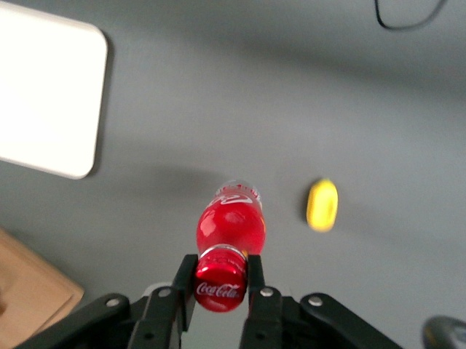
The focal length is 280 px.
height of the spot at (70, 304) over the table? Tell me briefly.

Relative to the table, the height of the spot at (70, 304) is 3.9 cm.

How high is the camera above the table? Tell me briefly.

The camera is 49.4 cm above the table.

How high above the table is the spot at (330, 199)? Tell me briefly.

Relative to the table, the height of the spot at (330, 199) is 4.4 cm.

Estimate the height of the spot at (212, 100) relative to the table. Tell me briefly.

Measured up from the table, the spot at (212, 100) is at 0.0 cm.

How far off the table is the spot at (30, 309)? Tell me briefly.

The spot at (30, 309) is 9.7 cm above the table.

